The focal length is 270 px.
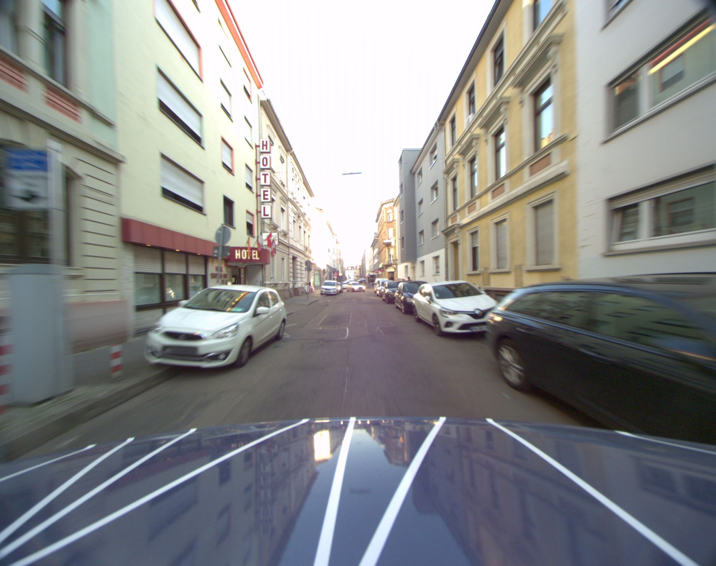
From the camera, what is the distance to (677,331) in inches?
75.0

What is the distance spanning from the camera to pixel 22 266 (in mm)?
4850

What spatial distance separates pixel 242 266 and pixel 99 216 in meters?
7.79

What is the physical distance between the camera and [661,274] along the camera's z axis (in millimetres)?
5305

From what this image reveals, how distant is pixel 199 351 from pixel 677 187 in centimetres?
909

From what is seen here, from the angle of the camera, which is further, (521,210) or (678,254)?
(521,210)

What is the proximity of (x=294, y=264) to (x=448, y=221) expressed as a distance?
15.4 meters

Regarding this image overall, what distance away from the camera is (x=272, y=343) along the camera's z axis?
6.73m

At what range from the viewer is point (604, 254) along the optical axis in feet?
21.3

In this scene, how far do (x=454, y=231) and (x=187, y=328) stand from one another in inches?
577

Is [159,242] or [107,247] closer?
[107,247]

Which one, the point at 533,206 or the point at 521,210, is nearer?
the point at 533,206

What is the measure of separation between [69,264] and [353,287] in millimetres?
31712

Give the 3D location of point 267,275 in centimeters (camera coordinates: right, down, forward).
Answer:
(-607, -45, 1766)

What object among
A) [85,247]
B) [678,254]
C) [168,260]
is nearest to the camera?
[678,254]

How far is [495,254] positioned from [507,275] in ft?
4.95

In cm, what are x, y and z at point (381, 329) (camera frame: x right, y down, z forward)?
(81, 160, 921)

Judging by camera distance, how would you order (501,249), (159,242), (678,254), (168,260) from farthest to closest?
(501,249) → (168,260) → (159,242) → (678,254)

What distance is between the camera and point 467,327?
650cm

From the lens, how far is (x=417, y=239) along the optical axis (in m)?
25.3

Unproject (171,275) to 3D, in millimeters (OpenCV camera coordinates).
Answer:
(-6121, -225, 8619)

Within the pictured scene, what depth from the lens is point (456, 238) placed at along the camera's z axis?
1564 centimetres

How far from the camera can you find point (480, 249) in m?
12.8
